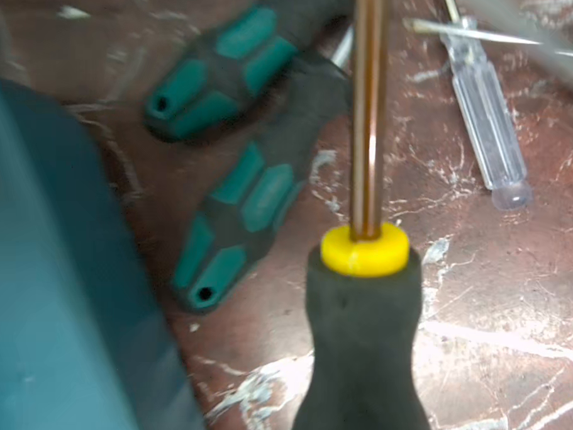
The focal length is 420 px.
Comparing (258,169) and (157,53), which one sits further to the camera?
(157,53)

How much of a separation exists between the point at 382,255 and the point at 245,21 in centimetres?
12.4

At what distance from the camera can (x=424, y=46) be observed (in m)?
0.177

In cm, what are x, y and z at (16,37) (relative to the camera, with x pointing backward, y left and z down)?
(-20.3, 11.3, -7.1)

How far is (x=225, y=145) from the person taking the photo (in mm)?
194

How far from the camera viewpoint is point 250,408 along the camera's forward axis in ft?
0.660

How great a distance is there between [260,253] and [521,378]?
0.131 m

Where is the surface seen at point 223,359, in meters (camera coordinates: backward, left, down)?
(-0.201, 0.027, 0.062)

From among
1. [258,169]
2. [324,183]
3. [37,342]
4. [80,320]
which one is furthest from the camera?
[37,342]

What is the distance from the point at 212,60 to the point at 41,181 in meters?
0.067

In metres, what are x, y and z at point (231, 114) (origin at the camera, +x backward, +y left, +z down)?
(-0.170, 0.020, -0.037)

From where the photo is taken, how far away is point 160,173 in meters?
0.199

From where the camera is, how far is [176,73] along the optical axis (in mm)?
167

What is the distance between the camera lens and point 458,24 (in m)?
0.173

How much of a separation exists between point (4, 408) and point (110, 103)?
137 millimetres

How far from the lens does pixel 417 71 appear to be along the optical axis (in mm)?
178

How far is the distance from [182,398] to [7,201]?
110 millimetres

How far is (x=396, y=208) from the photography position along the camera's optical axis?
0.605ft

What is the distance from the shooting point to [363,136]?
0.065 meters

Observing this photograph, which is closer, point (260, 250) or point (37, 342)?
point (260, 250)

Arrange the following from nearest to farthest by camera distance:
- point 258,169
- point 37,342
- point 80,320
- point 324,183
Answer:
point 80,320 < point 258,169 < point 324,183 < point 37,342

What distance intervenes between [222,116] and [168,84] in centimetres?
2.2

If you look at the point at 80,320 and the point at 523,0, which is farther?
the point at 523,0
